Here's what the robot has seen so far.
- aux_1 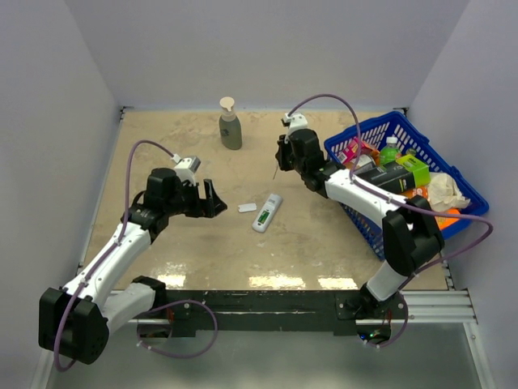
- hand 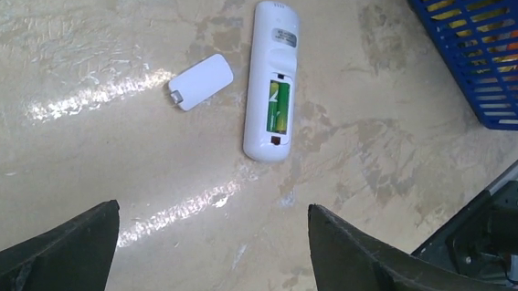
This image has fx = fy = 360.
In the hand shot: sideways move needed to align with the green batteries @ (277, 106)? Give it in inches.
1.9 inches right

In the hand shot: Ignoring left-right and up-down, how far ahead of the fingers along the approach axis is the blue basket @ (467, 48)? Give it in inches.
about 11.8 inches

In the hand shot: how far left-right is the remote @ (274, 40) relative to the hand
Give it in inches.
1.8 inches right

